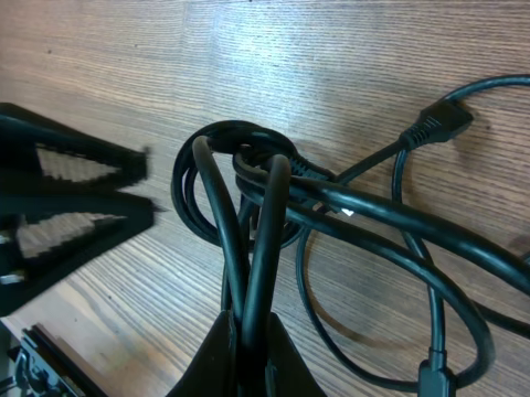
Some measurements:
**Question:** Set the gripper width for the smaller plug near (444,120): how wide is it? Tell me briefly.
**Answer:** roughly 22 mm

